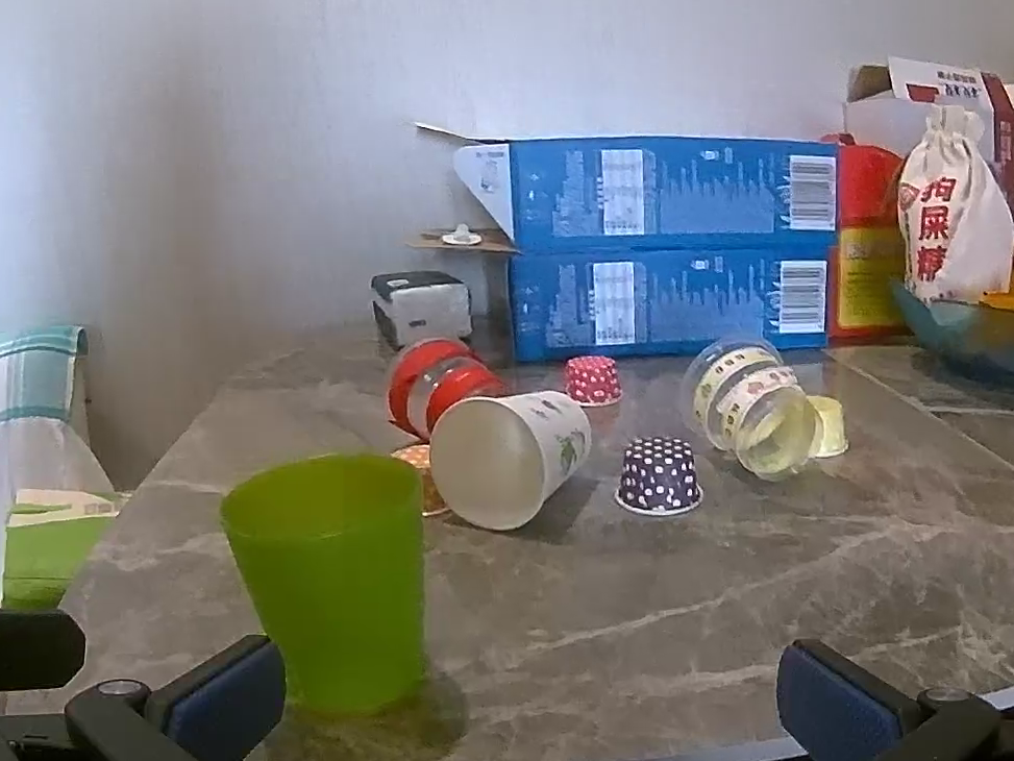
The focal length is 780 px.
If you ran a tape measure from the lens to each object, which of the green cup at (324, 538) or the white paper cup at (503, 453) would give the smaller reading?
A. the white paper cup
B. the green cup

B. the green cup

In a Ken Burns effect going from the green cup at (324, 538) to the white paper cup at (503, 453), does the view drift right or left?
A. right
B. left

A. right

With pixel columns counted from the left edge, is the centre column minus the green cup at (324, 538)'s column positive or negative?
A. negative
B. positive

B. positive

